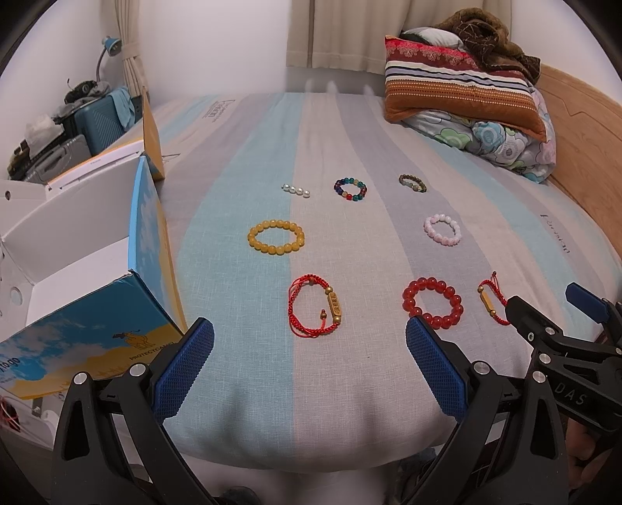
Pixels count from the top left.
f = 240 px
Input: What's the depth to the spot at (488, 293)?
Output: 10.0 inches.
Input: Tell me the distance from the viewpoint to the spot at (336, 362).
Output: 7.8 inches.
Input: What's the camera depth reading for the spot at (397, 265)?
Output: 11.1 inches.
